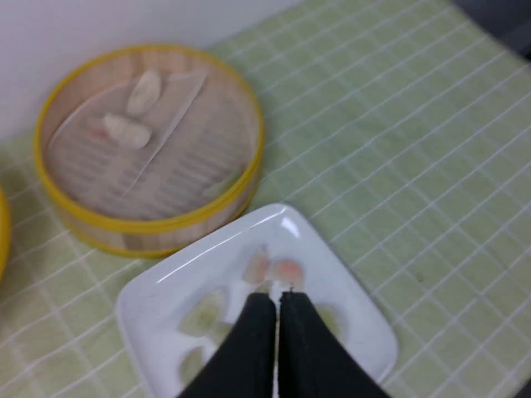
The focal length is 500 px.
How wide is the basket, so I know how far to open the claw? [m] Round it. Looks like 0.27 m.
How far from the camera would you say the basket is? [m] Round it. It's about 0.52 m away.
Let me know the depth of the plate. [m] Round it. It's roughly 0.55 m from the lens.
